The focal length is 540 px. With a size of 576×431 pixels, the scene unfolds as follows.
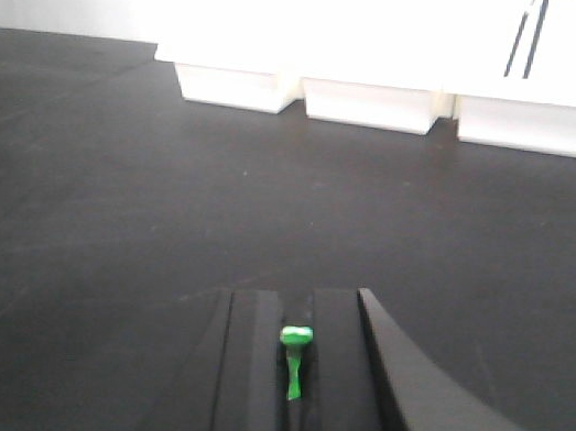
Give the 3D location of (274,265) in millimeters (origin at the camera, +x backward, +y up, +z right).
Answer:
(-364, -33, -9)

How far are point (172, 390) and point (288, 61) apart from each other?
484 mm

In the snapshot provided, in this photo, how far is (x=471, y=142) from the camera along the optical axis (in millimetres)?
501

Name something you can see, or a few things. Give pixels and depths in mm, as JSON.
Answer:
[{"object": "green spoon", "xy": [296, 349], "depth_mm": 105}]

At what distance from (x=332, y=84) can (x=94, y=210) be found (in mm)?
252

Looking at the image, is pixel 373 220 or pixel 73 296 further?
pixel 373 220

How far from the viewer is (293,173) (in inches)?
18.55

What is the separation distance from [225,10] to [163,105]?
0.809ft

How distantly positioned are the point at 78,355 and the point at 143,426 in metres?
0.254

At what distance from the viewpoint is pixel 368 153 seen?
0.493 meters

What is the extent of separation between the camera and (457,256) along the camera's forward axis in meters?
0.359

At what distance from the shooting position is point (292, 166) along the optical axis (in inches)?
18.94

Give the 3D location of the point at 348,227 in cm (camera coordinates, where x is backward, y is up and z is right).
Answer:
(-39.7, -0.8, 4.4)

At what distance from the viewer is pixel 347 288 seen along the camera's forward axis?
1.112 ft

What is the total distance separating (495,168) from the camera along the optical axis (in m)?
0.455

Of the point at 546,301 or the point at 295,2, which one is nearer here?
the point at 546,301

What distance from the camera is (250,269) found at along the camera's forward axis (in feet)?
1.184
